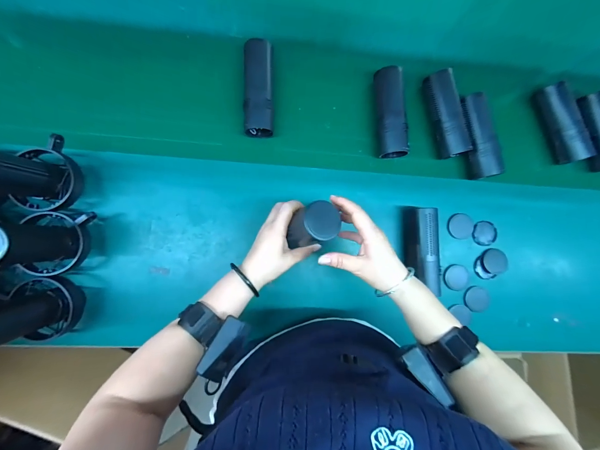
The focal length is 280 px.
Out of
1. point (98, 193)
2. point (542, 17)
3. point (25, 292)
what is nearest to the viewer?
point (25, 292)

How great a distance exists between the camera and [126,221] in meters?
0.503

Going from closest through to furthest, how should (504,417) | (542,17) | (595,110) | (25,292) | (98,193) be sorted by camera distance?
(504,417) → (25,292) → (98,193) → (595,110) → (542,17)

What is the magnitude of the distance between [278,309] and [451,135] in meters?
0.474

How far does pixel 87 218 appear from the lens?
0.449m

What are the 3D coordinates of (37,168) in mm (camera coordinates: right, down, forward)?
(-384, -83, 403)

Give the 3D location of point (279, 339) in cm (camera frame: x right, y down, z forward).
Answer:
(-3.3, 17.8, 42.8)

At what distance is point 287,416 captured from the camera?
18.2cm

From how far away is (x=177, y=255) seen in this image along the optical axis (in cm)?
50.7

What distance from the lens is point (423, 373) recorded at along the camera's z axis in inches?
12.38

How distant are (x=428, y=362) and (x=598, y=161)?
63.6 centimetres

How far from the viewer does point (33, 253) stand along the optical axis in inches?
18.26

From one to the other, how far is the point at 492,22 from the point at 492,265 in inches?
57.16

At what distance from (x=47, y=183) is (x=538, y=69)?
166.8 cm

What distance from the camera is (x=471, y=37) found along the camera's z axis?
1450 mm

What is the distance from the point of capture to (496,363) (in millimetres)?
307

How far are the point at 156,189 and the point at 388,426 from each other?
1.648ft

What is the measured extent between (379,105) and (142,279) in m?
0.553

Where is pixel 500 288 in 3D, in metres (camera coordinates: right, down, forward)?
(0.407, 0.128, 0.561)

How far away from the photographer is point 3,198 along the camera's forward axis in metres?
0.440

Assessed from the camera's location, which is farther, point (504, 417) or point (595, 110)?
point (595, 110)

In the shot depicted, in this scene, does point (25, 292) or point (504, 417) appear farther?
point (25, 292)

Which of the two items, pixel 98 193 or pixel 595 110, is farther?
pixel 595 110
